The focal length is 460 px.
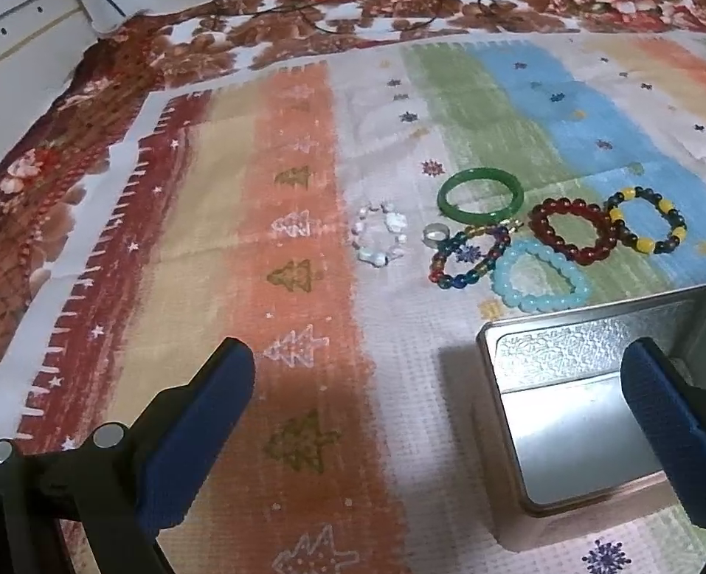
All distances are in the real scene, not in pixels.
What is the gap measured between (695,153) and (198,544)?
0.553 meters

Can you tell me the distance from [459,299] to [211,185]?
0.959 ft

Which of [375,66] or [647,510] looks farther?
[375,66]

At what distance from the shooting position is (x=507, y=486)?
15.6 centimetres

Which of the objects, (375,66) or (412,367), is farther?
(375,66)

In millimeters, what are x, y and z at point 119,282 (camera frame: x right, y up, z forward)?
(-211, -3, 371)

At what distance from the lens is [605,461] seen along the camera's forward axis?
20.4 centimetres

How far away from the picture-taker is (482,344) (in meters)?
0.199

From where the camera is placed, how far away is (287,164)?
45.6 centimetres

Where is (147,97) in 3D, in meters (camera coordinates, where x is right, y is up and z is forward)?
(-0.366, 0.304, 0.675)

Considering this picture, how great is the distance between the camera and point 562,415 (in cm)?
22.8

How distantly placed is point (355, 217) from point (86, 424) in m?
0.274

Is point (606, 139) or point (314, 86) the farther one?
point (314, 86)

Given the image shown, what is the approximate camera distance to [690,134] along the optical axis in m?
0.393

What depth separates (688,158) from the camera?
0.366 metres

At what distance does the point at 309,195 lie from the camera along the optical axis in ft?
1.364

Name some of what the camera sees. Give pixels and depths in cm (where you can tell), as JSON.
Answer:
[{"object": "light blue bead bracelet", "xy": [541, 279]}, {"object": "yellow-and-black bead bracelet", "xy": [645, 217]}, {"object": "dark red bead bracelet", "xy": [575, 229]}, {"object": "green bangle", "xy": [479, 195]}, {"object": "open metal tin", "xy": [565, 442], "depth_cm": 21.7}]

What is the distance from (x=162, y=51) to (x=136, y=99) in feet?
0.663
